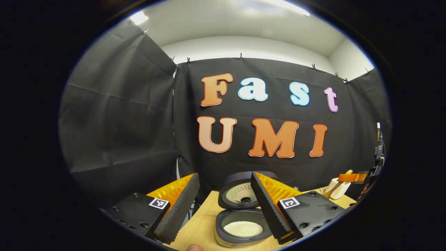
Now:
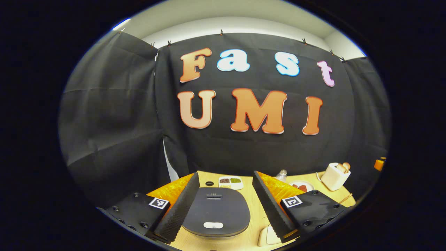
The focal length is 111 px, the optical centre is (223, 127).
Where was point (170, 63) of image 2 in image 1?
[190, 83]
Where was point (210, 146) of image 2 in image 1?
[226, 169]
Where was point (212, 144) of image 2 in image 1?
[229, 167]
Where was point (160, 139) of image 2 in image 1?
[175, 159]
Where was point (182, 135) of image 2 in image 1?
[197, 157]
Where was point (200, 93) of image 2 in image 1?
[221, 120]
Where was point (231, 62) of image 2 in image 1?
[251, 91]
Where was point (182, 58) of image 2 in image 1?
[203, 80]
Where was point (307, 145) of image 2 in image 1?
[313, 166]
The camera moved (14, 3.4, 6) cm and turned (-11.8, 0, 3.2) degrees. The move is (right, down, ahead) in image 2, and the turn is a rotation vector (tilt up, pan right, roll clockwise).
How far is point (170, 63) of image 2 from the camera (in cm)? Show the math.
In image 1: (190, 83)
Lens distortion: too large to triangulate
Depth ≈ 76.6 cm
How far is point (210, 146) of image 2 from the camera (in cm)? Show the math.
In image 1: (226, 169)
Lens distortion: too large to triangulate
Depth ≈ 81.6 cm
